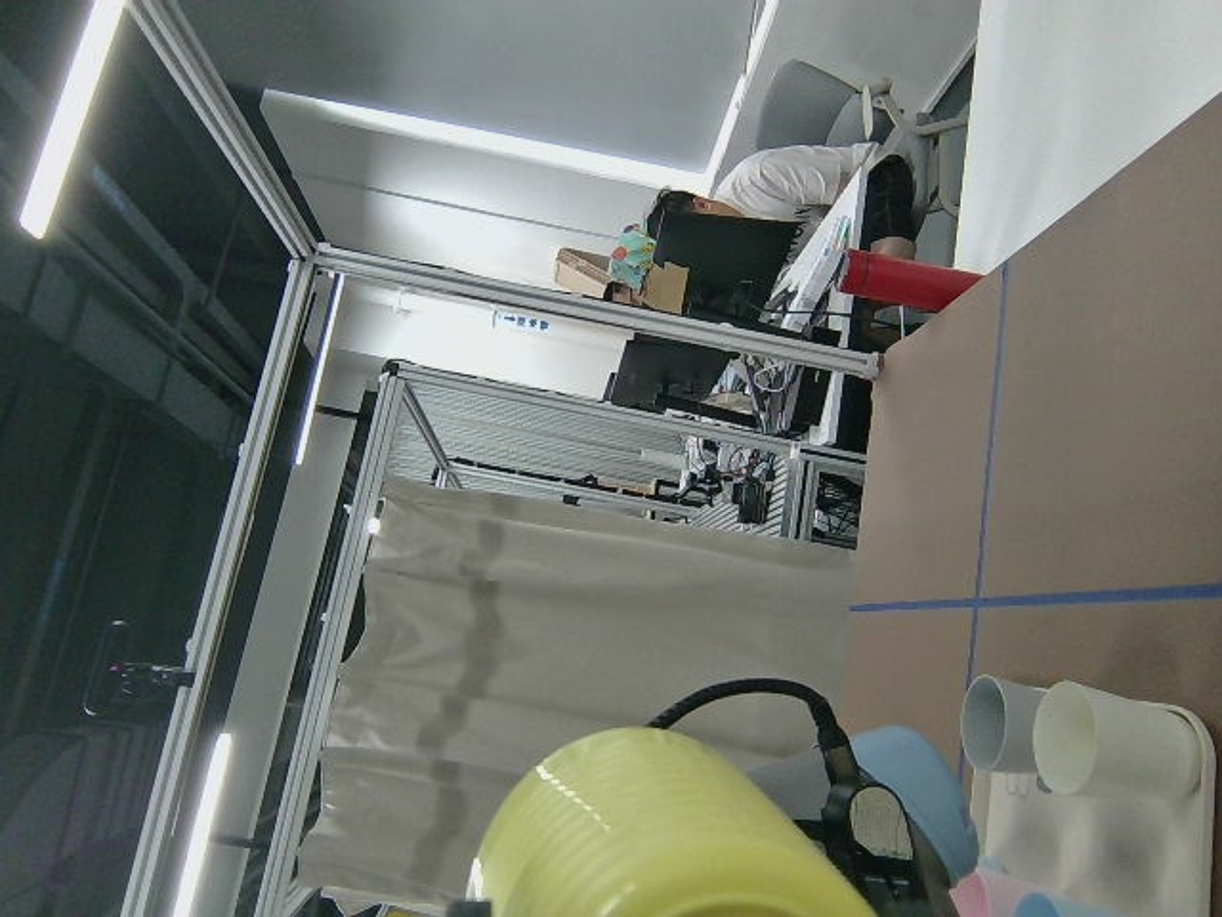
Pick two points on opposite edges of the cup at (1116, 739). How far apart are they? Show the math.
Actual size ≈ 6.3 cm
Edges: (1116, 696), (1116, 793)
Apparent size = 793 - 696 = 97 px
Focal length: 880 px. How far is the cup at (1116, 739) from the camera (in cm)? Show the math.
Depth = focal length * actual size / apparent size = 880 * 6.3 / 97 = 57.2 cm
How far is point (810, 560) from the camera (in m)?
1.913
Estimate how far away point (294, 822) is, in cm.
174.7
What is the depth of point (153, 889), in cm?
118.3
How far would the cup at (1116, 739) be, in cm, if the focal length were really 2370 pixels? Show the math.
Depth = focal length * actual size / apparent size = 2370 * 6.3 / 97 = 153.9 cm
